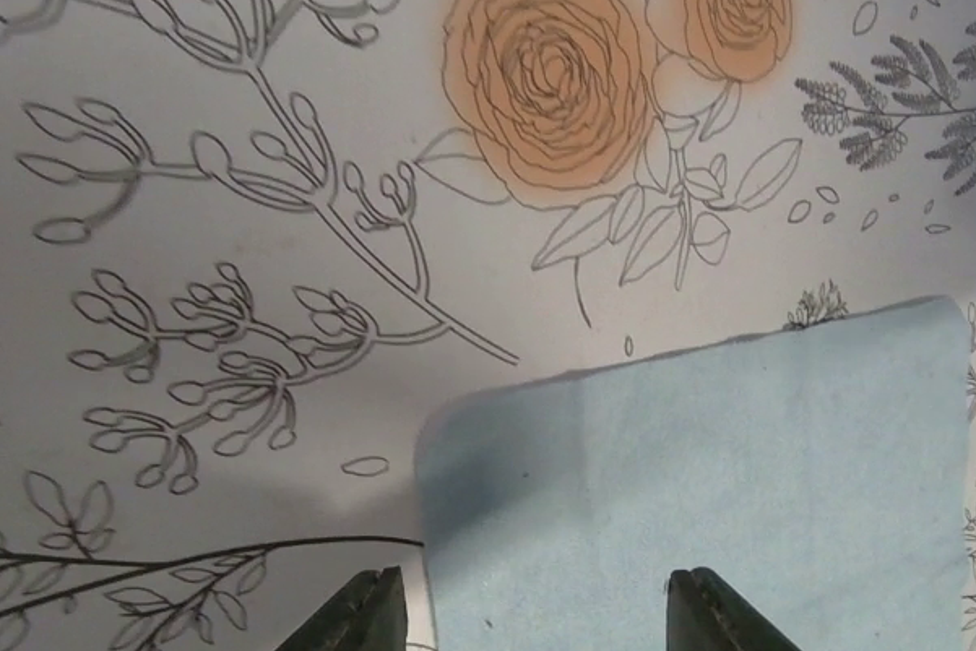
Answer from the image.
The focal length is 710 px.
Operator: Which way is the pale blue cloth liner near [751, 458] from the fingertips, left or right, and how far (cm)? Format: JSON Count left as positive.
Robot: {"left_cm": -4.4}
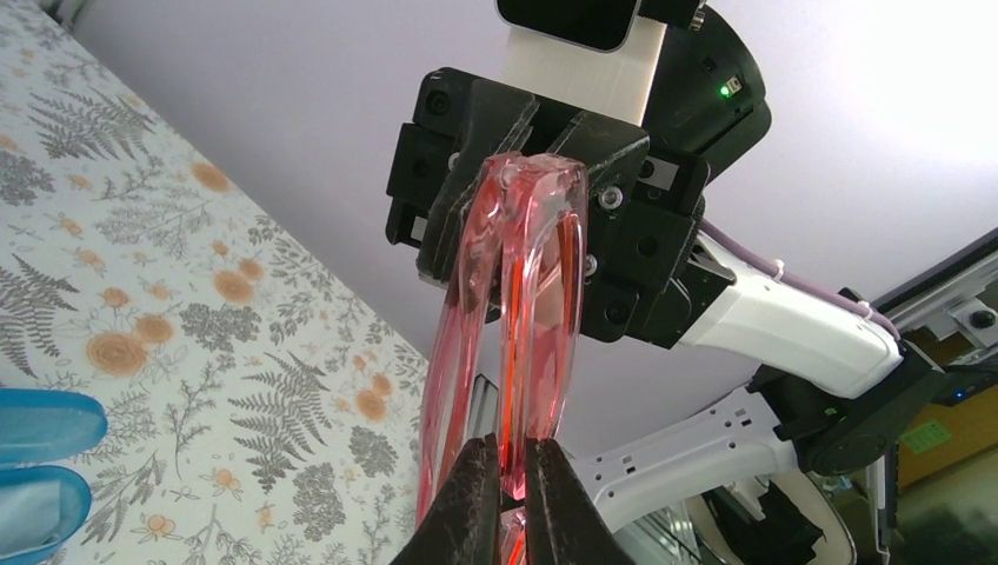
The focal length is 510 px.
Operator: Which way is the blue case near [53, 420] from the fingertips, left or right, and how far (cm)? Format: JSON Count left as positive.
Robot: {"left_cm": 25.7}
